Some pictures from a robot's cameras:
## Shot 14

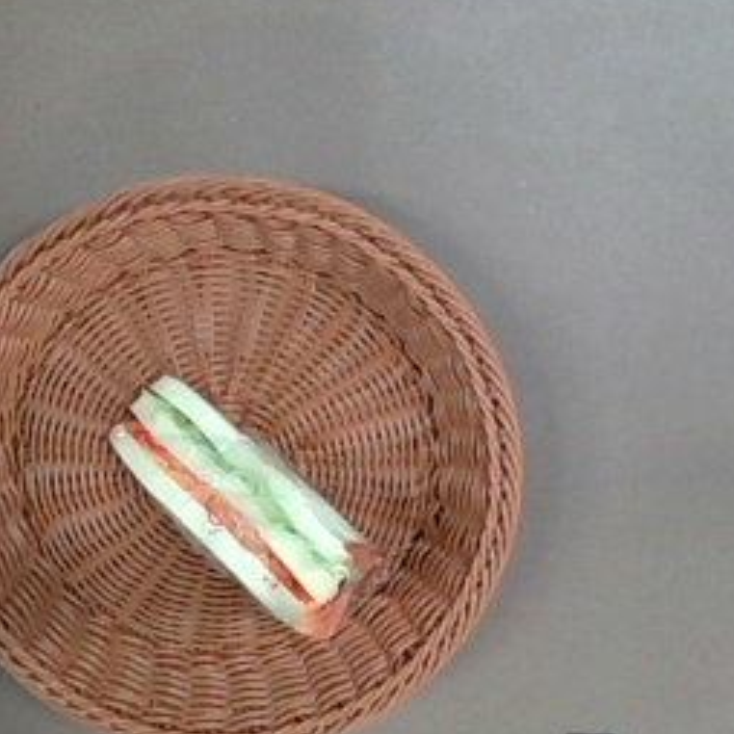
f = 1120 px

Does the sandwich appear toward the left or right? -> left
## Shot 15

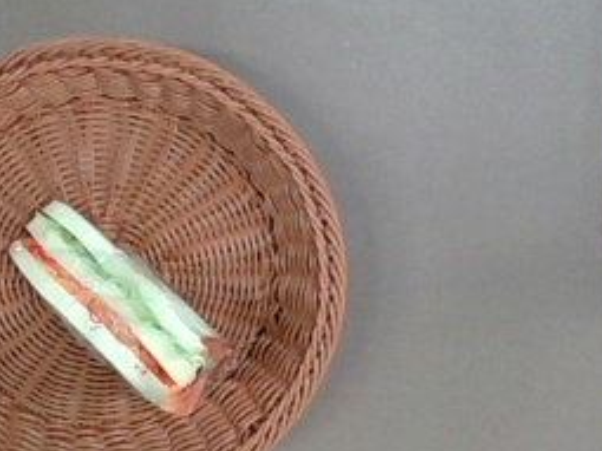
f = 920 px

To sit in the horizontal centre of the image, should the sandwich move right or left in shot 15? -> right
